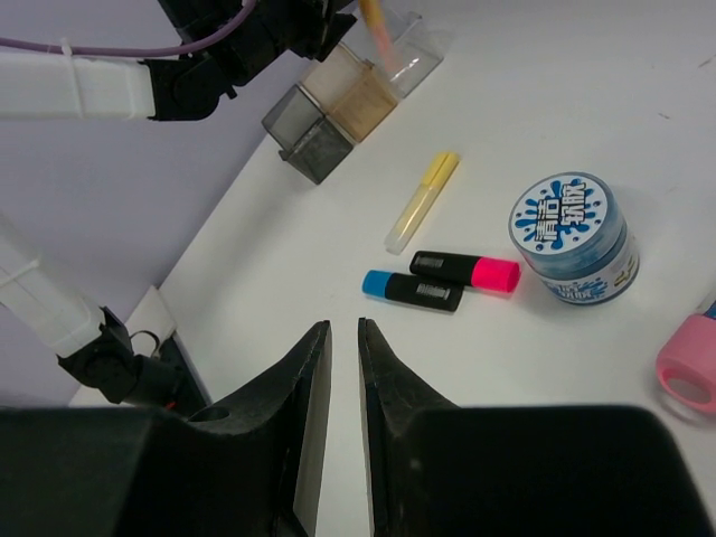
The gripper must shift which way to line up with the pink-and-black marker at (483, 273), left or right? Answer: Hmm, right.
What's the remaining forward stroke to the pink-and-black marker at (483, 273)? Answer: Approx. 14.3 centimeters.
